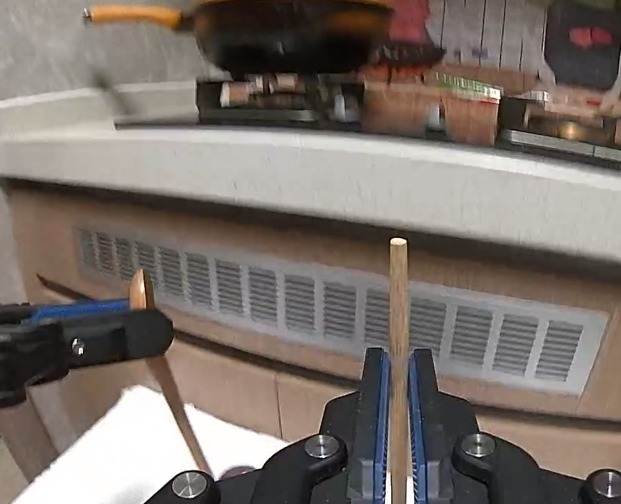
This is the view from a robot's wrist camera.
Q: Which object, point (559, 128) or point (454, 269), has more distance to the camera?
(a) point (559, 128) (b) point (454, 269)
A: (a) point (559, 128)
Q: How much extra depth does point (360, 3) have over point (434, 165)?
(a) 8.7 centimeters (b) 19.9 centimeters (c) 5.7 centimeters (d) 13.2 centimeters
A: (b) 19.9 centimeters
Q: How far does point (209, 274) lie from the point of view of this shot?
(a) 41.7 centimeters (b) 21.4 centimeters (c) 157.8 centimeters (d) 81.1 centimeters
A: (a) 41.7 centimeters
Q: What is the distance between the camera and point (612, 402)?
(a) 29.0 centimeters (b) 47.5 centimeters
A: (a) 29.0 centimeters
